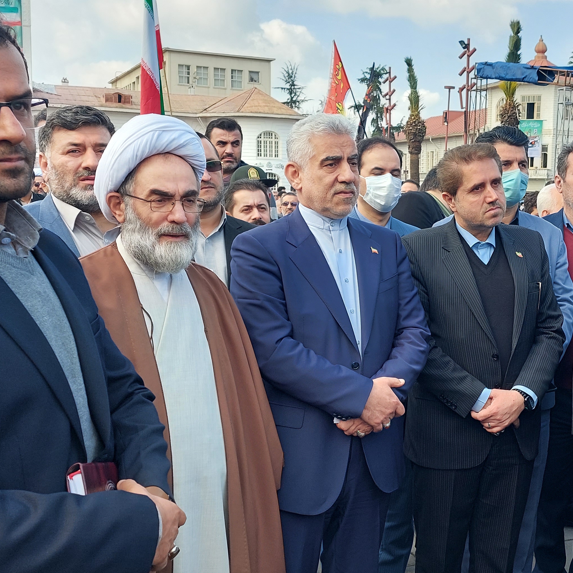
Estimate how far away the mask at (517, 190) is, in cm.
293.0
